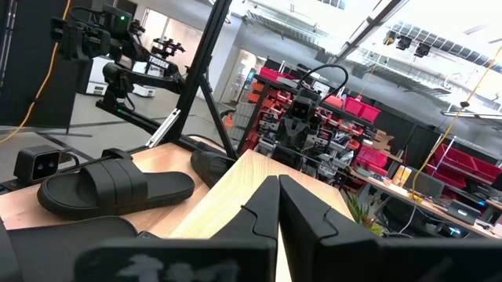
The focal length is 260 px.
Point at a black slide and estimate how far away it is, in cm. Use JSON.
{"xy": [110, 190], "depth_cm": 37.4}
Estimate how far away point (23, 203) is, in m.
0.343
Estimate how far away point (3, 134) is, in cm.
190.3
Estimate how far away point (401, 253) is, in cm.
3.5
